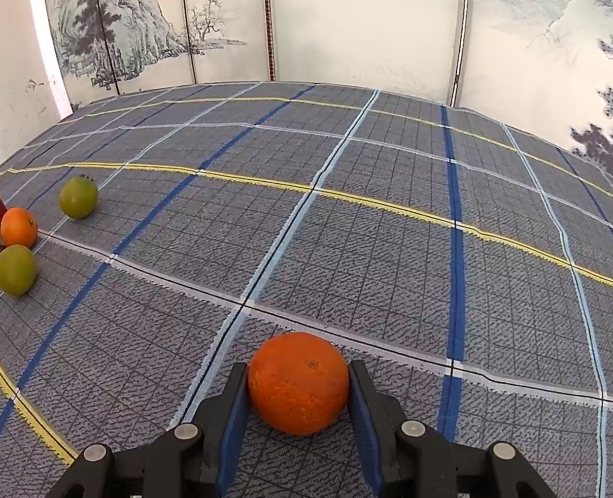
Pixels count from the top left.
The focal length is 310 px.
What is the depth separation between point 126,390 and point 89,83, the farther of the two?
A: 231.6 centimeters
B: 72.9 centimeters
C: 157.5 centimeters
D: 107.2 centimeters
D
If you measured from the camera, would point 421,192 or point 462,416 be closer?
A: point 421,192
B: point 462,416
B
Between point 529,188 and point 530,158, which is nearer the lens?
A: point 529,188
B: point 530,158
A
Any idea how far point 530,158 is from point 421,192?
A: 22.6 centimeters
B: 11.2 centimeters
C: 5.6 centimeters
A
